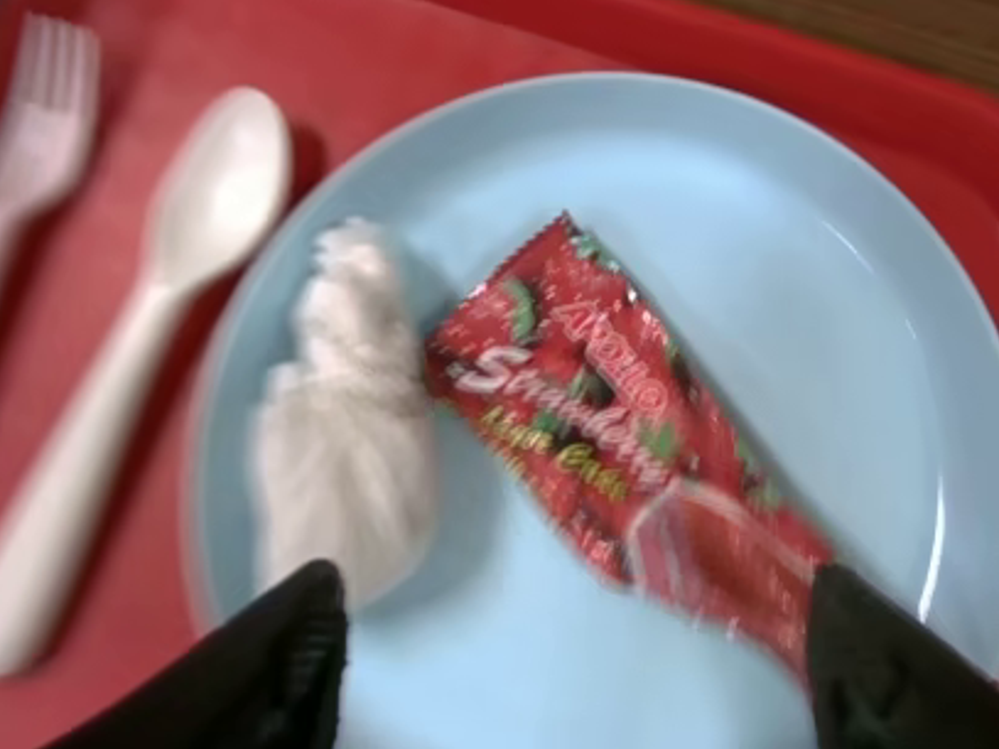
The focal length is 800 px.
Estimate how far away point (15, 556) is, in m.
0.194
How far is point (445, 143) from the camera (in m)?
0.199
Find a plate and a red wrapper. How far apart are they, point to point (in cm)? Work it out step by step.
Plate: at (852, 310), depth ≈ 18.8 cm
Red wrapper: at (607, 445), depth ≈ 18.4 cm
Offset across the image ≈ 6.6 cm
Depth offset = 18.8 - 18.4 = 0.4 cm
Distance = √(offset across the image² + depth offset²) = √(6.6² + 0.4²) = 6.6 cm
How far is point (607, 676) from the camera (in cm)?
18.2
